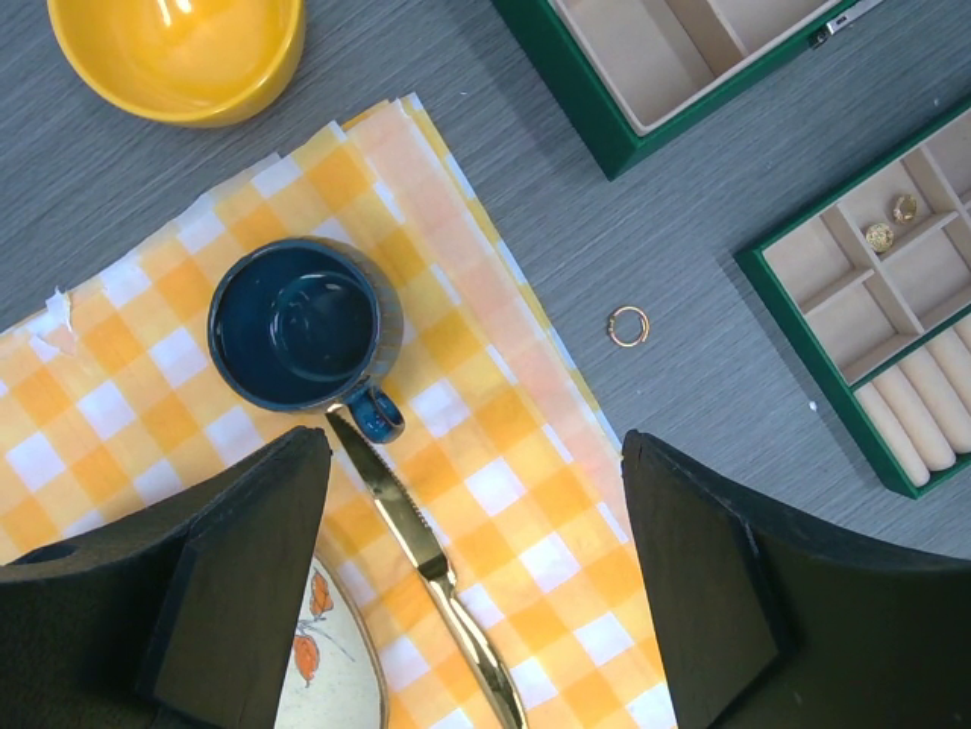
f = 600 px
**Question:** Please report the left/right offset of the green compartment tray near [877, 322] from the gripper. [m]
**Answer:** Right by 0.211 m

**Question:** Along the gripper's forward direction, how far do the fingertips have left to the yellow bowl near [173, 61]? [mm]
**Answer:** 227 mm

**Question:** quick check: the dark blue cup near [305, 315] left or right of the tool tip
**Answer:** Left

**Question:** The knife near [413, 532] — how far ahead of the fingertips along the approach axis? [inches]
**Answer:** 2.2 in

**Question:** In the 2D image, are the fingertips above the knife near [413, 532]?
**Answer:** Yes

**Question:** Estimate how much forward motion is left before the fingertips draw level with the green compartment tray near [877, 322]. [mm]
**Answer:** 135 mm

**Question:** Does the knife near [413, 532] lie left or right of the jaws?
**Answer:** Left

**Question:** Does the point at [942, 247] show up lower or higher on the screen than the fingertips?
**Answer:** Higher

